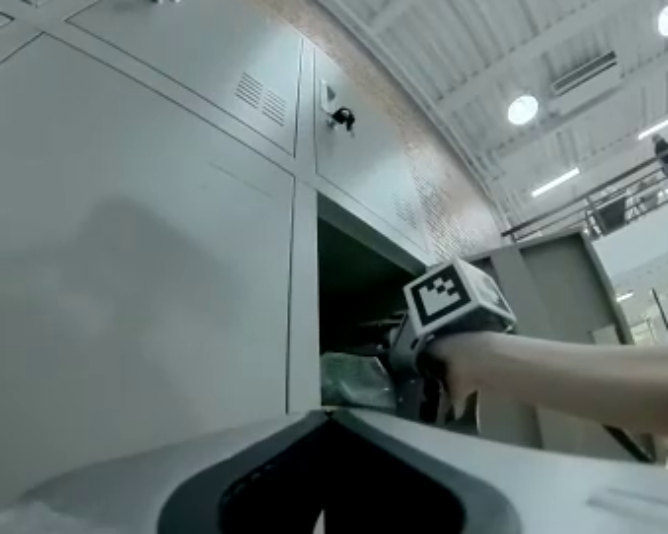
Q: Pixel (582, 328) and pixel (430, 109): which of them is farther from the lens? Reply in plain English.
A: Between pixel (582, 328) and pixel (430, 109), the more distant from the lens is pixel (430, 109).
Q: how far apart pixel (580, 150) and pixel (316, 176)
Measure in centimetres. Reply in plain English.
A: Going straight from pixel (580, 150) to pixel (316, 176) covers 630.5 centimetres.
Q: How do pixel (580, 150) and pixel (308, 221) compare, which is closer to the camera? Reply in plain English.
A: Depth-wise, of pixel (580, 150) and pixel (308, 221), the nearer is pixel (308, 221).
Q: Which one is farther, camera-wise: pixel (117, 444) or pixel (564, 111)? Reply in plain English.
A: Of pixel (117, 444) and pixel (564, 111), the camera is farther from pixel (564, 111).
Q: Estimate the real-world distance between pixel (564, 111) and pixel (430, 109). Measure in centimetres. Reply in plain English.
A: Between pixel (564, 111) and pixel (430, 109), the distance is 234.8 centimetres.
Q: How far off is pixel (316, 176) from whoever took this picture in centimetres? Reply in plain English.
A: From the lens, pixel (316, 176) is about 31.8 centimetres away.
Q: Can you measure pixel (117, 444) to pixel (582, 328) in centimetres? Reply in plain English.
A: The real-world distance between pixel (117, 444) and pixel (582, 328) is approximately 47.8 centimetres.
